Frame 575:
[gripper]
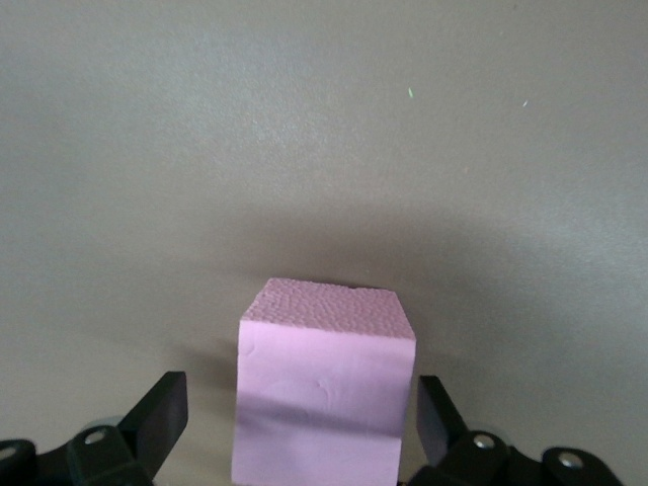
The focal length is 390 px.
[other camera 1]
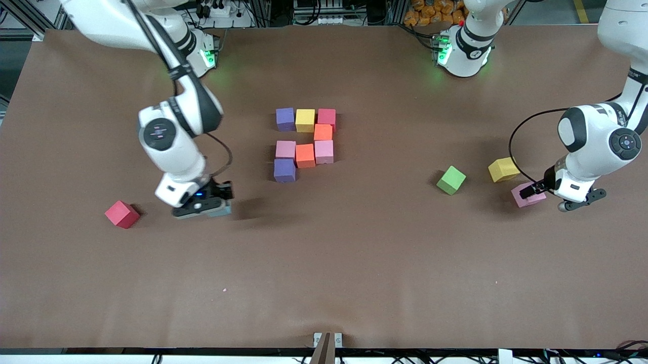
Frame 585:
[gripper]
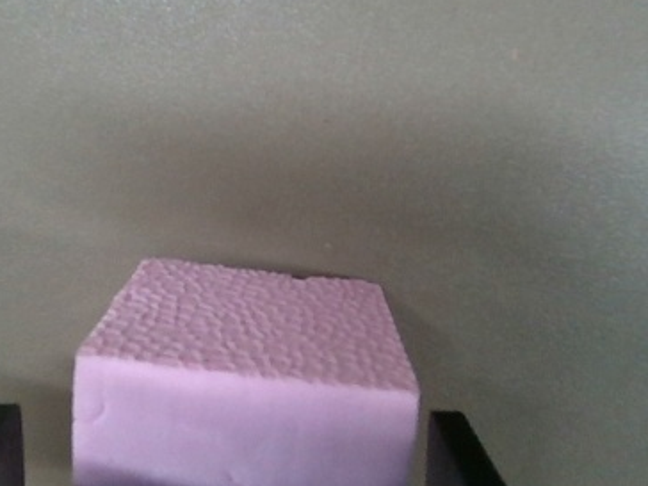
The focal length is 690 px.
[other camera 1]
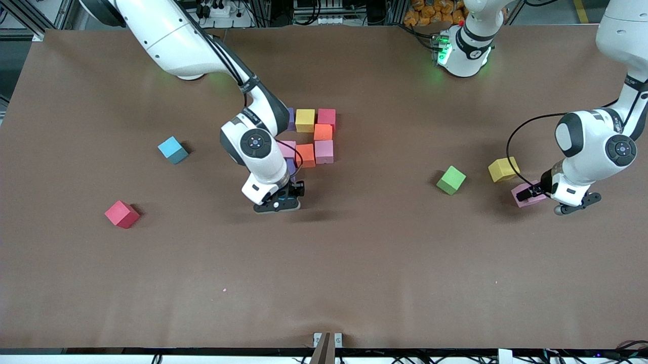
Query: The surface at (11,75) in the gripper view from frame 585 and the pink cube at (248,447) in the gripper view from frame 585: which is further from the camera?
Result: the surface at (11,75) in the gripper view from frame 585
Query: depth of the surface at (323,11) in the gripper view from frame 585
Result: 16.2 cm
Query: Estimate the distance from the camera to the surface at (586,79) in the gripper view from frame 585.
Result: 16.9 cm
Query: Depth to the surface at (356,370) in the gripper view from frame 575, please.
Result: 13.4 cm
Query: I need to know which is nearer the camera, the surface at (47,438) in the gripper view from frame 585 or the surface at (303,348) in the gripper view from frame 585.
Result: the surface at (303,348) in the gripper view from frame 585
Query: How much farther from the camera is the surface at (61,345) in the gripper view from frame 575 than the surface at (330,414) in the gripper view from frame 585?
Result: 7.3 cm
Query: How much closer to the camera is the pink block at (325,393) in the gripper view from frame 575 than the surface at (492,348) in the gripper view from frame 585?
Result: 5.0 cm
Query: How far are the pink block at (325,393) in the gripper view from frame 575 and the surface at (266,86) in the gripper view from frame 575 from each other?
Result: 13.2 cm
